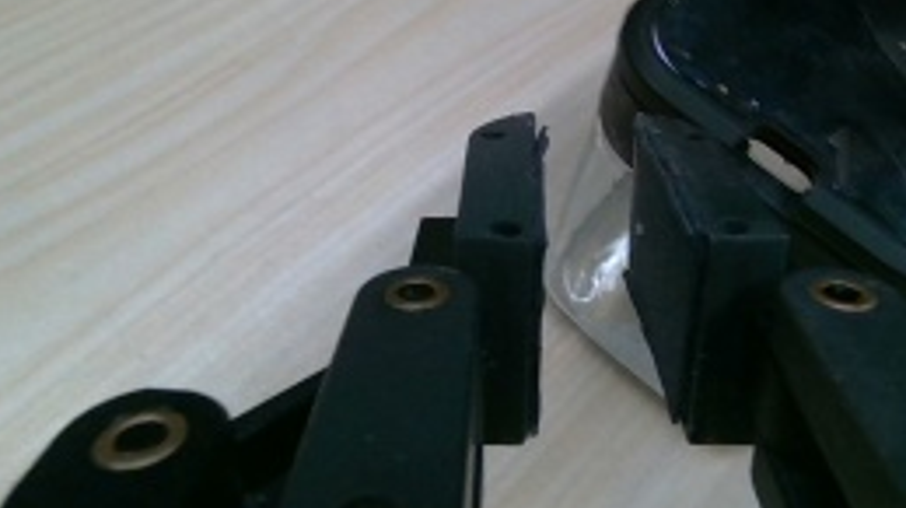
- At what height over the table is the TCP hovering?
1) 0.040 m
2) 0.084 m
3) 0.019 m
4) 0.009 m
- 2
